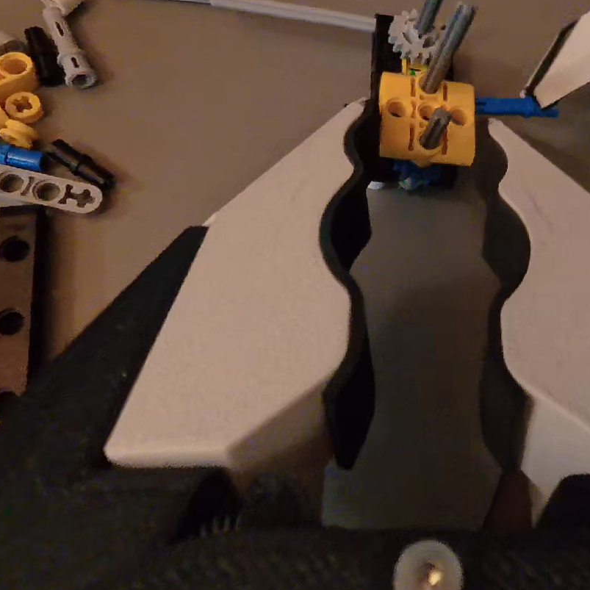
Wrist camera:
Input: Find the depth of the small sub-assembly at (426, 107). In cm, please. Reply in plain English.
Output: The camera sees the small sub-assembly at (426, 107) at a depth of 13.9cm.
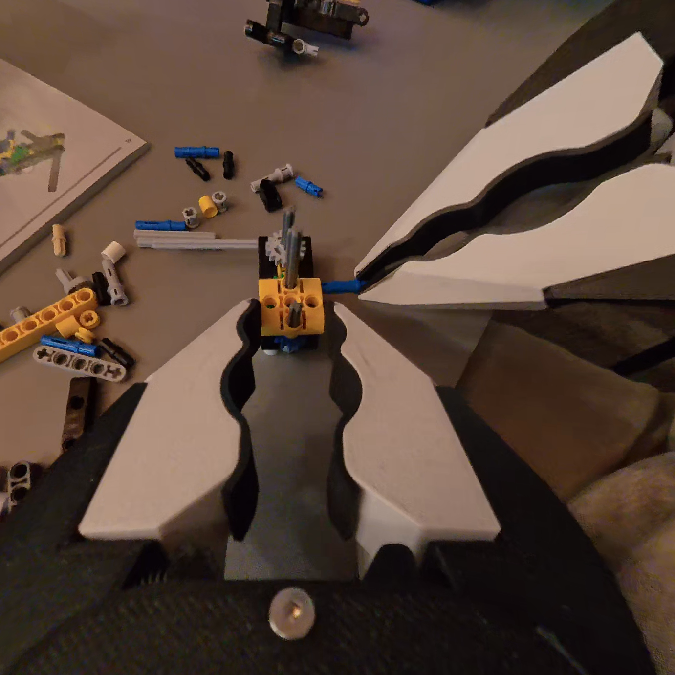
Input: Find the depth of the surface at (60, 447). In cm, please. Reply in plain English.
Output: The camera sees the surface at (60, 447) at a depth of 14.2cm.
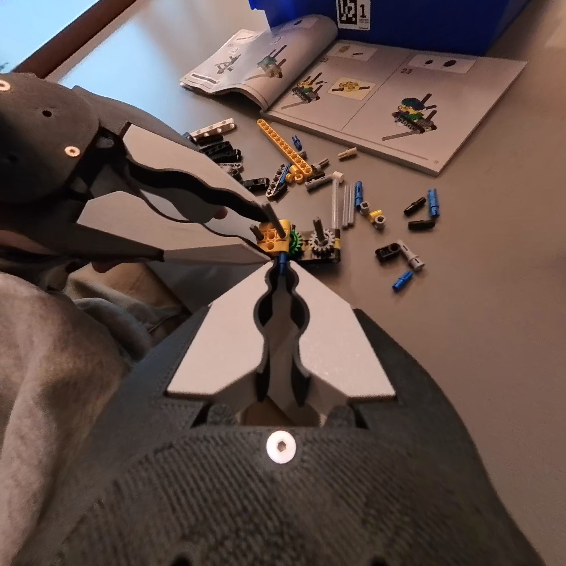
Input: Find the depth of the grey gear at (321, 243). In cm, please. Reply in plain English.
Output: The camera sees the grey gear at (321, 243) at a depth of 16.1cm.
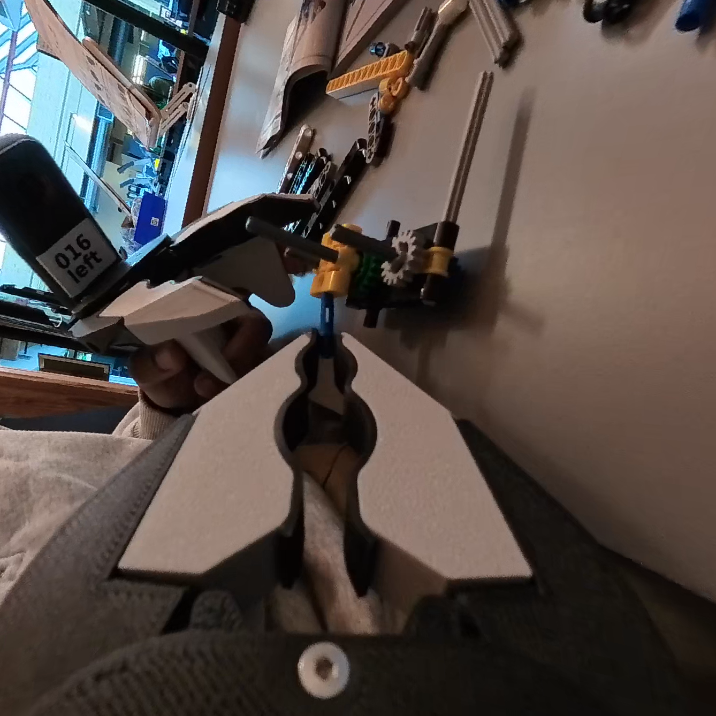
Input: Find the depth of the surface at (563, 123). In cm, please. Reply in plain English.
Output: The camera sees the surface at (563, 123) at a depth of 12.0cm.
